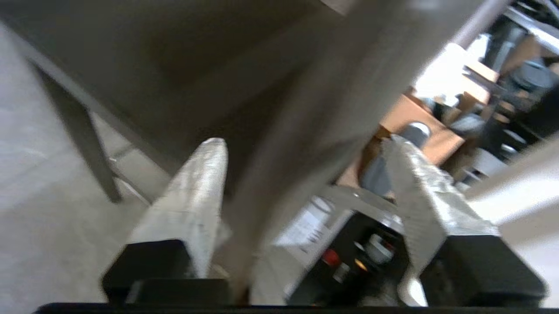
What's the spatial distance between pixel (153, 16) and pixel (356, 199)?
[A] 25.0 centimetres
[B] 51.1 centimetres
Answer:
[B] 51.1 centimetres
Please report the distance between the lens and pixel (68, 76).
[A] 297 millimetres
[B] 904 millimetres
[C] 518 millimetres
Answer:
[A] 297 millimetres
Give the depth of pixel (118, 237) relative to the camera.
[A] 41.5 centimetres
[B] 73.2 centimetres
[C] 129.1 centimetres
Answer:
[B] 73.2 centimetres
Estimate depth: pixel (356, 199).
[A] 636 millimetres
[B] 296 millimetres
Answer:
[A] 636 millimetres
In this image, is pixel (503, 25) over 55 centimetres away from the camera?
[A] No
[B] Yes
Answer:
[B] Yes
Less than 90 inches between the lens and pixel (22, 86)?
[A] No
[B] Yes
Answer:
[B] Yes
